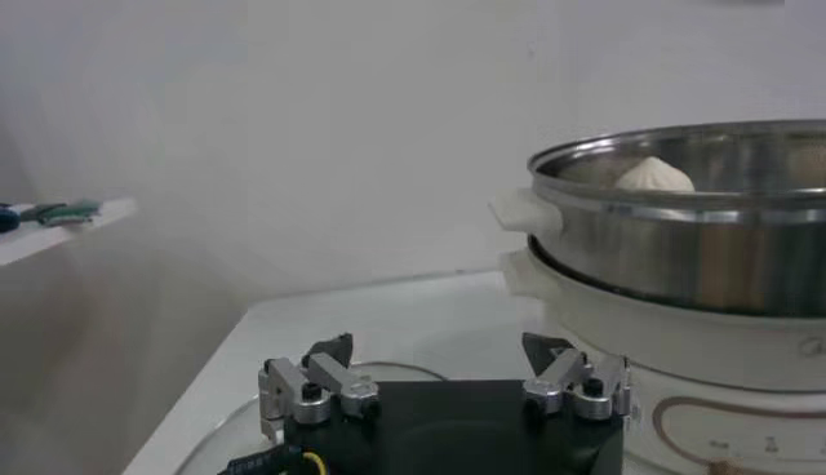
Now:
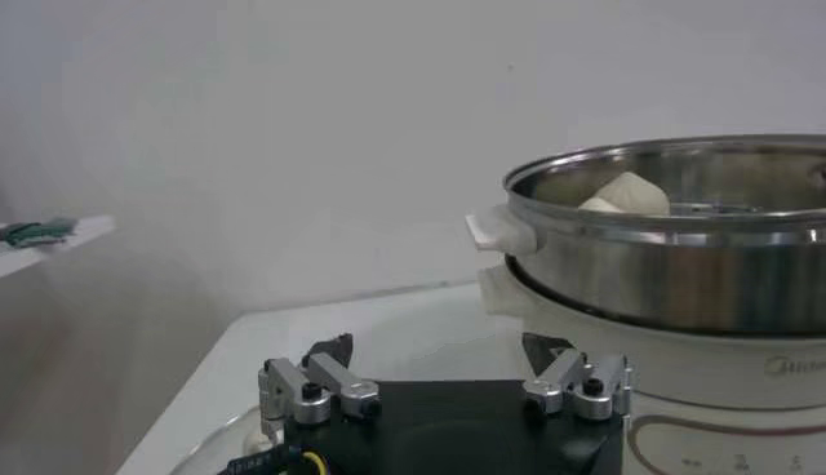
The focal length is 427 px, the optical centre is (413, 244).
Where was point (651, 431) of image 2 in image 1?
[677, 413]
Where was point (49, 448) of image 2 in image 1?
[73, 426]
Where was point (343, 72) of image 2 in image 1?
[363, 58]
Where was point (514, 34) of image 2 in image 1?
[535, 19]
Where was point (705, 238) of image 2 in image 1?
[736, 215]
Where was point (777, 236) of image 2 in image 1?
[812, 213]
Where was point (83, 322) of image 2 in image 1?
[105, 304]
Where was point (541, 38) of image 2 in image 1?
[563, 23]
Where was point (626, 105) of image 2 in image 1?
[649, 92]
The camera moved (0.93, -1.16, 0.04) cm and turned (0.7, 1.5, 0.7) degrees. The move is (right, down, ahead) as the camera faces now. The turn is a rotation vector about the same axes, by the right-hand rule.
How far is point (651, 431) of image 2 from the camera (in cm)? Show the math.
Same point in image 1: (677, 413)
Lens distortion: small
Without the rotation = (677, 413) rotated by (-0.7, -1.5, -0.7) degrees = (665, 413)
Parallax in y = 413 - 431 = -18 px
Pixels from centre = 413 - 244 = 169 px
Depth = (focal length * move down - pixels from centre * move ahead) / parallax = (427 * (-1.16) - 169 * 0.04) / (-18) = (-495.32 - 6.76) / (-18) = -502.08 / (-18) = 27.9 cm
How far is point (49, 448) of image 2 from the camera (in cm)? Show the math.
Same point in image 1: (73, 426)
Lens distortion: small
Without the rotation = (73, 426) rotated by (-0.7, -1.5, -0.7) degrees = (55, 441)
Parallax in y = 441 - 448 = -7 px, too small to triangulate
Depth by eye: about 78.7 cm
